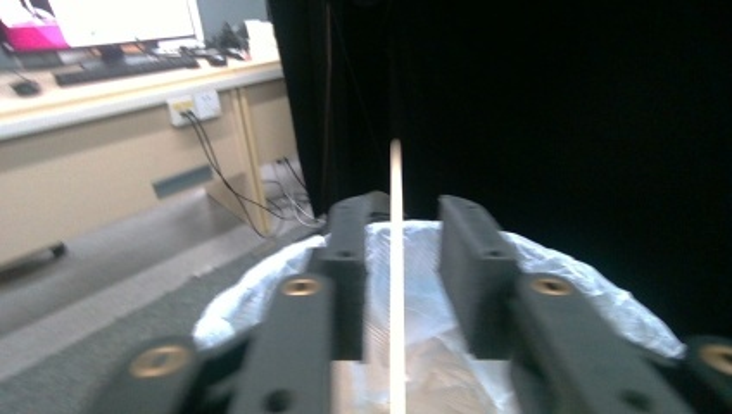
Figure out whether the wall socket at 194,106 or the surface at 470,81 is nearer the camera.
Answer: The surface at 470,81.
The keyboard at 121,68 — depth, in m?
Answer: 1.286 meters.
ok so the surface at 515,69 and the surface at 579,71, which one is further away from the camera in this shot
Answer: The surface at 515,69.
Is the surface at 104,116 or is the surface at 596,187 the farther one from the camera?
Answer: The surface at 104,116.
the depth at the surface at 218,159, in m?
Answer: 1.422 meters.
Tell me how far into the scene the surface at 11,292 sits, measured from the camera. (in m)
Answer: 1.420 meters.
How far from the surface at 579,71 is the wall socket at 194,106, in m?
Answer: 1.143 meters.
